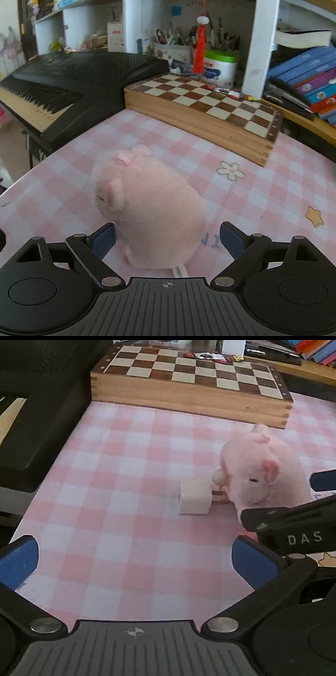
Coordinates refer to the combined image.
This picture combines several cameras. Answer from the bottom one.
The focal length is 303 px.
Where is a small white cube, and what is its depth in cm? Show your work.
Position in the image: (196, 495)
Edges: (195, 514), (196, 479)
Apparent span = √((196 − 195)² + (514 − 479)²) = 35 px
True span ≈ 3.3 cm
Distance = focal length × true span ÷ apparent span = 303 × 3.3 ÷ 35 = 28.6 cm
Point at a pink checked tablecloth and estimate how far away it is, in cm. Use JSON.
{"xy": [129, 457], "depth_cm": 34.2}
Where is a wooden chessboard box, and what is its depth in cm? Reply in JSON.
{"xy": [194, 380], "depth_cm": 39.5}
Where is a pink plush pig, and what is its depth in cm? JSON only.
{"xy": [262, 472], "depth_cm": 20.3}
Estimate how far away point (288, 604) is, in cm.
6.9
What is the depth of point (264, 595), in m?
0.069
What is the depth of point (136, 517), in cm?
27.7
